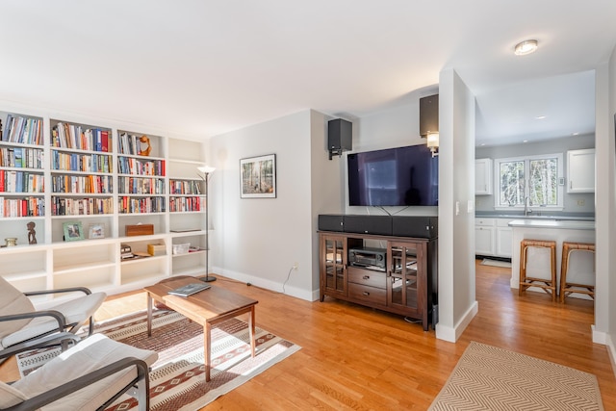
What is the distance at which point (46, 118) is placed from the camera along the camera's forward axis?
3541 millimetres

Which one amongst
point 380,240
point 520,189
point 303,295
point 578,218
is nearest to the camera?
point 380,240

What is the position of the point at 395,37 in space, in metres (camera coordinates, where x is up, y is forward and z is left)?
(1.18, 2.07, -0.61)

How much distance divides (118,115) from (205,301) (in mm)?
3006

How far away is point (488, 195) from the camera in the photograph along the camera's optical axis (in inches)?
248

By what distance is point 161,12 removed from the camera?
1.78 meters

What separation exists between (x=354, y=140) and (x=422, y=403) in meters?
3.11

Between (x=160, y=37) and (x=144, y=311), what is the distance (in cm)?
284

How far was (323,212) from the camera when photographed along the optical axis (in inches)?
150

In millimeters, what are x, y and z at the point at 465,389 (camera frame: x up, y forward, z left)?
(-1211, 1945, -1036)

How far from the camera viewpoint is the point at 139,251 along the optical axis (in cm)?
446

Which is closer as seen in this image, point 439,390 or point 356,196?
point 439,390

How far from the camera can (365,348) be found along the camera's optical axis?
2.49 meters

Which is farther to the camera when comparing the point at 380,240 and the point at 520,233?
the point at 520,233

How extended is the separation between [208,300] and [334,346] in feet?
3.71

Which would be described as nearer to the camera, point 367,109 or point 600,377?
point 600,377

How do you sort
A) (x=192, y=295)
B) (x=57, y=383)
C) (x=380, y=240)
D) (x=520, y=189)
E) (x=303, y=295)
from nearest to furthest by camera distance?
(x=57, y=383) → (x=192, y=295) → (x=380, y=240) → (x=303, y=295) → (x=520, y=189)

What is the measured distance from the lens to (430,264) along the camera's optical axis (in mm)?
2846

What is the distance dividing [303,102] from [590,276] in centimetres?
410

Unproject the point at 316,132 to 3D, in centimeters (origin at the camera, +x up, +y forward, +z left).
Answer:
(92, 371, -10)

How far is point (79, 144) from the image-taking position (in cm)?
382

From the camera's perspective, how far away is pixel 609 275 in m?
2.43

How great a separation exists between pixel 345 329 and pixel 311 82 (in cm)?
241
